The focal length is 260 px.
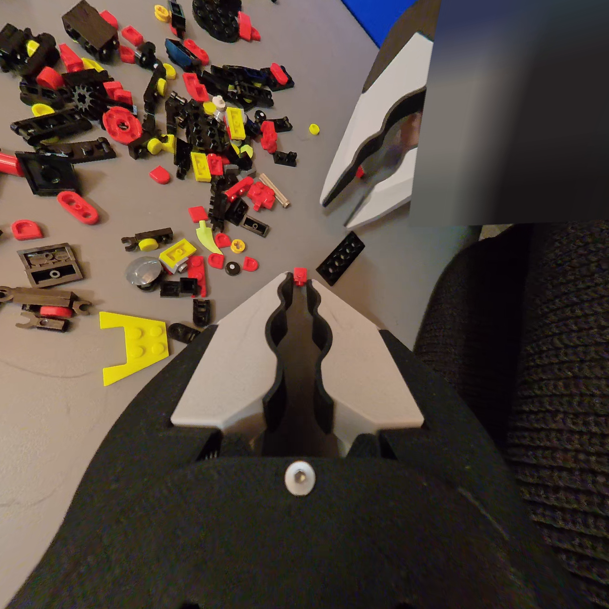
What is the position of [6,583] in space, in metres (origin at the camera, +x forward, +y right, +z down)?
(0.083, -0.097, 0.090)

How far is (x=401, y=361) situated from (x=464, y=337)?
12.9 cm

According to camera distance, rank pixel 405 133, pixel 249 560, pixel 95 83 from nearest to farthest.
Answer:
pixel 249 560, pixel 95 83, pixel 405 133

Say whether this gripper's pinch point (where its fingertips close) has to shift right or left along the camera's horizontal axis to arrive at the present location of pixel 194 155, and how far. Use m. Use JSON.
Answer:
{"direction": "left", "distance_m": 0.062}

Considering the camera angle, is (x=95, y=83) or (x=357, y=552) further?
(x=95, y=83)

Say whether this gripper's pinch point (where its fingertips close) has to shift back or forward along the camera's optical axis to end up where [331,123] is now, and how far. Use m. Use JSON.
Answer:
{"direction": "forward", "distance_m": 0.063}

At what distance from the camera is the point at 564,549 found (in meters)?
0.087

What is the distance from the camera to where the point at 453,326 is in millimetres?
191

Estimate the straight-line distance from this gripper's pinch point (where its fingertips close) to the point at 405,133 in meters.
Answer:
0.156

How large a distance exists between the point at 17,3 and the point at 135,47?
48mm

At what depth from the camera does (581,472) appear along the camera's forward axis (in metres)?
0.091

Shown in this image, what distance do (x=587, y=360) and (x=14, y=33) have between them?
28.2 cm

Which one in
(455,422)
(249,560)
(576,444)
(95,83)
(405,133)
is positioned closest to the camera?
(249,560)

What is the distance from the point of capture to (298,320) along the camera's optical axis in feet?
0.515

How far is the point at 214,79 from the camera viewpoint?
160 millimetres

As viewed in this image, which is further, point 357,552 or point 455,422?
point 455,422

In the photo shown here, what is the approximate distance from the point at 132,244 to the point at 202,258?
31mm

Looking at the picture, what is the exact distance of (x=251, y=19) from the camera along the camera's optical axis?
19.9 centimetres

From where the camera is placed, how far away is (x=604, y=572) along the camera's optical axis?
80 mm

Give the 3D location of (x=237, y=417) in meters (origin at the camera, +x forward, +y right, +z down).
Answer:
(0.065, -0.017, 0.029)

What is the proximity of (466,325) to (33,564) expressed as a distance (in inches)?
9.52

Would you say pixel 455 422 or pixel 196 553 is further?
pixel 455 422

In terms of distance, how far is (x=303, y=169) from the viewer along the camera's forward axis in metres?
0.188

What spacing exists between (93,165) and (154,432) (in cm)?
13.4

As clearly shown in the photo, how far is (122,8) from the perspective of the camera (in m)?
0.150

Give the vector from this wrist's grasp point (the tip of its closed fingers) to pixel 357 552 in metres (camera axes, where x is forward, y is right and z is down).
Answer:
(-0.111, 0.009, 0.055)

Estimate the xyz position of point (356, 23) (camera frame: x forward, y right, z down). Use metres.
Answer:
(0.273, 0.055, -0.299)
